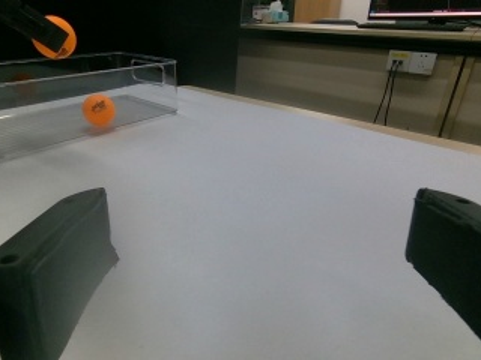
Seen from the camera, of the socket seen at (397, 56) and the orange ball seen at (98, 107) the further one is the socket.
